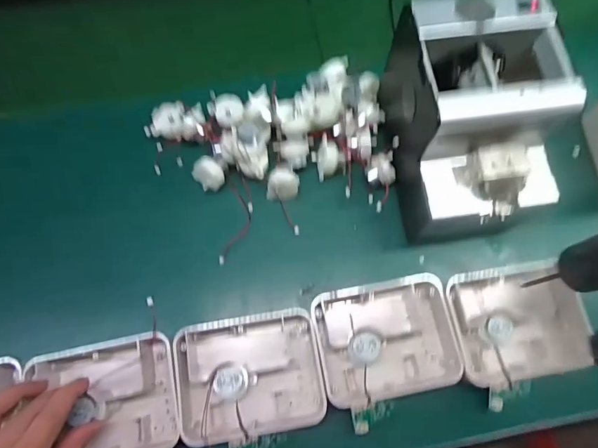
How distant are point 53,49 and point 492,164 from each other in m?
0.818

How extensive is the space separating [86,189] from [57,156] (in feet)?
0.301

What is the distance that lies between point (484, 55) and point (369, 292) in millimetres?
233

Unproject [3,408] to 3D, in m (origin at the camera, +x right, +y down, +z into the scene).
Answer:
(-0.228, 0.144, 0.314)

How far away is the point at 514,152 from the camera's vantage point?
0.354 m

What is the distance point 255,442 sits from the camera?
1.131 ft

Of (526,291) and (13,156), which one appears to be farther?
(13,156)

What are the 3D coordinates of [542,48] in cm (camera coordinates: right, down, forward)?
(21.6, -15.5, 36.1)

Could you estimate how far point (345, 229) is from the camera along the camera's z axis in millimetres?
454

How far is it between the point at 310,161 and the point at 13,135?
0.539m

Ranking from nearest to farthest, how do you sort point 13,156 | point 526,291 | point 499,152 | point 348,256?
point 499,152 → point 526,291 → point 348,256 → point 13,156

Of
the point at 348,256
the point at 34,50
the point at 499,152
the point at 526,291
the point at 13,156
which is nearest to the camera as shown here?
the point at 499,152

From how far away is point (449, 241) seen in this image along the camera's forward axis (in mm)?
448

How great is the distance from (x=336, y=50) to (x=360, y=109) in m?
0.440

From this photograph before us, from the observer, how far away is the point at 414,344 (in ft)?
1.297

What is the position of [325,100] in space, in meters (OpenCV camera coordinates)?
(0.029, -0.130, 0.436)

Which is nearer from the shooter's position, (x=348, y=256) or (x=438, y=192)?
(x=438, y=192)

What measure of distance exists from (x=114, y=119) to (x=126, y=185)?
0.144 meters

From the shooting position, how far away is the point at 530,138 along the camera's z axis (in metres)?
0.381

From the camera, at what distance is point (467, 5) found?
0.351 m

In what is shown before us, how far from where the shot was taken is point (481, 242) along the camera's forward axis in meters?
0.443

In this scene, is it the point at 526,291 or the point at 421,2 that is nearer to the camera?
the point at 421,2

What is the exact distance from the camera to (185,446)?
13.31 inches
